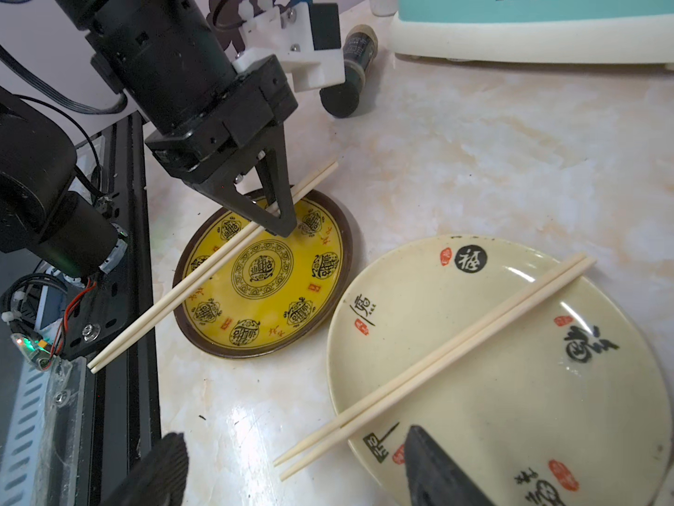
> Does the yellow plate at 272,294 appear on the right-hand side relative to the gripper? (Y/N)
N
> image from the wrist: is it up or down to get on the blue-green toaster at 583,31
Up
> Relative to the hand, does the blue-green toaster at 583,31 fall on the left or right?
Right
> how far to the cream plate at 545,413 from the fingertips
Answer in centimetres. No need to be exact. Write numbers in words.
Fourteen centimetres
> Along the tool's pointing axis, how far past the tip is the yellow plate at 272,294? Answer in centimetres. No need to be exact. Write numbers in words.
Fifteen centimetres
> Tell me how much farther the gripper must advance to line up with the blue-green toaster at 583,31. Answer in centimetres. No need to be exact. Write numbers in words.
Twenty-three centimetres
